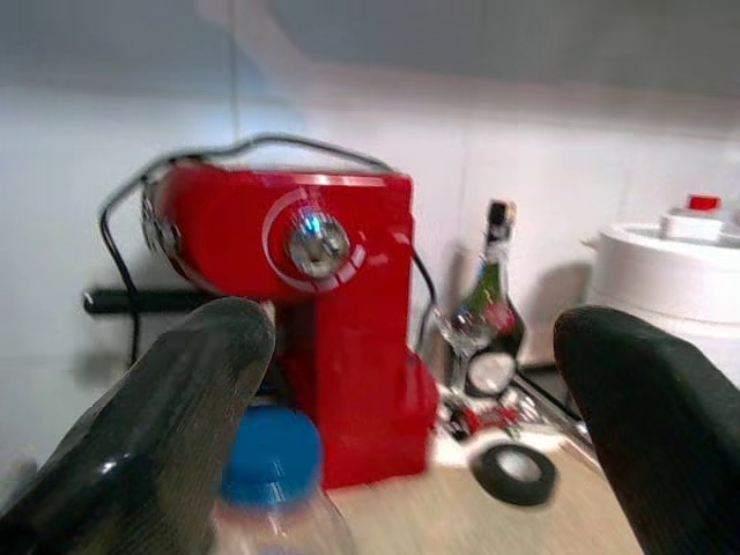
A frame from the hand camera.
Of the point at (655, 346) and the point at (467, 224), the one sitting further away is the point at (467, 224).
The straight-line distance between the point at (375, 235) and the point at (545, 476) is 28.1 centimetres.
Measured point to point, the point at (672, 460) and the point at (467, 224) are 58.7 centimetres apart.
